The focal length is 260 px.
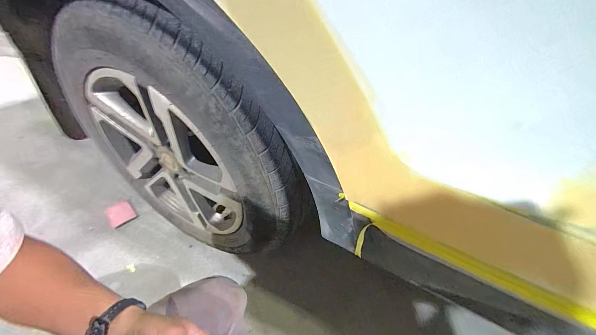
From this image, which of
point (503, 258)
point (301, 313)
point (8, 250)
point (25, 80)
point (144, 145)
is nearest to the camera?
point (503, 258)

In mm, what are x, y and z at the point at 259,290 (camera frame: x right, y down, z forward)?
(-110, 356, 744)

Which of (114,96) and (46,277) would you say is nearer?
(46,277)

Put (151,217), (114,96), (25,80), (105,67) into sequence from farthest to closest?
(25,80) > (151,217) > (114,96) > (105,67)

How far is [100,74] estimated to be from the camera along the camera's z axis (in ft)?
1.58

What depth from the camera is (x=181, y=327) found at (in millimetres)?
282

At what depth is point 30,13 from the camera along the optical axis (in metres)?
0.49

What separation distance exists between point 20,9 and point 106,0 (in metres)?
0.26

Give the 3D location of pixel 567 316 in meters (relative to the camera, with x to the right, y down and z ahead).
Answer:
(0.288, 0.159, 0.276)

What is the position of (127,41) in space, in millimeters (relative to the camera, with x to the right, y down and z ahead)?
(-253, -187, 383)

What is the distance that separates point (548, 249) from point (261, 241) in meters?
0.47

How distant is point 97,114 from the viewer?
0.59m

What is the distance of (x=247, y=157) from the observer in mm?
423

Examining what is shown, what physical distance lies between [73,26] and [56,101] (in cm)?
37.6

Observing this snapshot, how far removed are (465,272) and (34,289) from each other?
522 millimetres

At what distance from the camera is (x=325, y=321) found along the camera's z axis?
27.26 inches

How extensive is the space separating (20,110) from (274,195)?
1364mm

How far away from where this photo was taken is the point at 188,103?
398 mm

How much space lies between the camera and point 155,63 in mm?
381

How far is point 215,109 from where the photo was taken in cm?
39.2

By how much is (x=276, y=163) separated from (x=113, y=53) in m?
0.31

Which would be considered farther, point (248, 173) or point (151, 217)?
point (151, 217)

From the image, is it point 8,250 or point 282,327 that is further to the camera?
point 282,327
